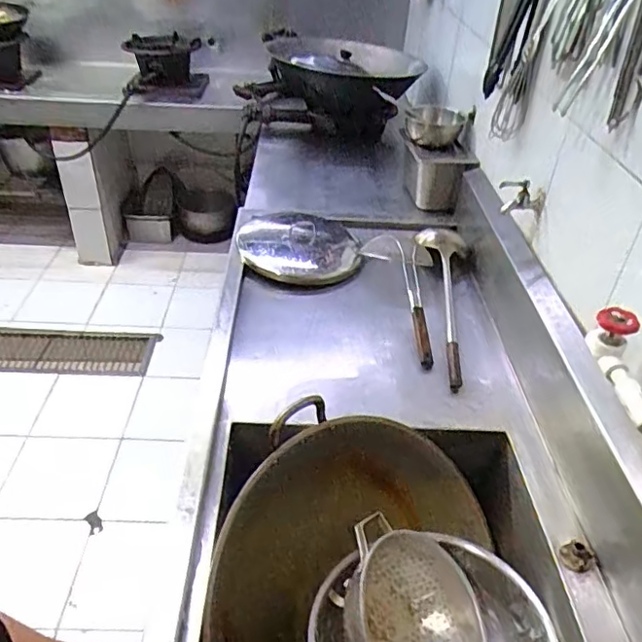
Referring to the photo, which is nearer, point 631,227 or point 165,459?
point 631,227

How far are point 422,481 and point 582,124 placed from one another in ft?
2.16

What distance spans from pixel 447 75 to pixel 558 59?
48.59 inches

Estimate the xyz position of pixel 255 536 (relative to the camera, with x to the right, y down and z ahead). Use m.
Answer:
(-0.104, 0.341, 0.906)

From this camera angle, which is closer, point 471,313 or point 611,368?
point 611,368

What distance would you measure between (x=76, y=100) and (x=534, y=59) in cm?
203.0

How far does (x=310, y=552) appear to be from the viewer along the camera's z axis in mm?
943

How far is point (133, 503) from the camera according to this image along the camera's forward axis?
169.1 cm

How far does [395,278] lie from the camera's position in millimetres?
1269

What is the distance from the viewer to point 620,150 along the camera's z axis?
0.84 meters

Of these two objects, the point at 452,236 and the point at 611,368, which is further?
the point at 452,236

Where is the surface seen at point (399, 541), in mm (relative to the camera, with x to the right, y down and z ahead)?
(120, 338, 879)

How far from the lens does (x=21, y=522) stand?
5.394 feet

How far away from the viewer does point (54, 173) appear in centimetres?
260.5

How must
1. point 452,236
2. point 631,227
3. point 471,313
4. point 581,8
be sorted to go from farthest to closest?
point 452,236 > point 471,313 > point 581,8 > point 631,227

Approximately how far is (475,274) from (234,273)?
0.56m

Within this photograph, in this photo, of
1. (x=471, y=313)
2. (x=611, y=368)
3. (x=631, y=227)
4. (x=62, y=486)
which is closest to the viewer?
(x=611, y=368)

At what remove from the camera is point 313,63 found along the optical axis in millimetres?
2221

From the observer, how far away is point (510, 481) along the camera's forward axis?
0.95 meters

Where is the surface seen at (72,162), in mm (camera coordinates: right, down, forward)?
(-1081, -687, 2490)

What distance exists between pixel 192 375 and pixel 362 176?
982 mm

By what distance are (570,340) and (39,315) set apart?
2.38 metres

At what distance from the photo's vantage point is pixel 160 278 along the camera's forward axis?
284.4 cm
